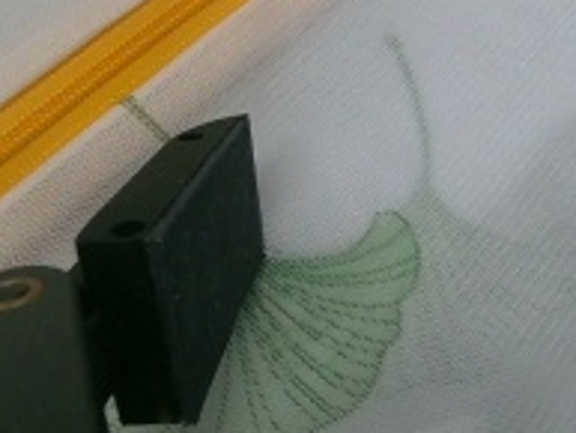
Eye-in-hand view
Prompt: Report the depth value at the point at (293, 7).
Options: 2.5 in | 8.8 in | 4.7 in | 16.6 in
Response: 4.7 in

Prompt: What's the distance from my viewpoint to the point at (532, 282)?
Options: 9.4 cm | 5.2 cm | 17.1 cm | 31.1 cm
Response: 9.4 cm

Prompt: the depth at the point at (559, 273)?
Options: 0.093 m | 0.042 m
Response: 0.093 m

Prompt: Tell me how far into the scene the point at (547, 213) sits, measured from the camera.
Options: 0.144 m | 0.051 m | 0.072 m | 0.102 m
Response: 0.102 m

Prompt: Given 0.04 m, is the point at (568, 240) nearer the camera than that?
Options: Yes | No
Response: No

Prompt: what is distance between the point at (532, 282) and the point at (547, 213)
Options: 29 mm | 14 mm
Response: 14 mm

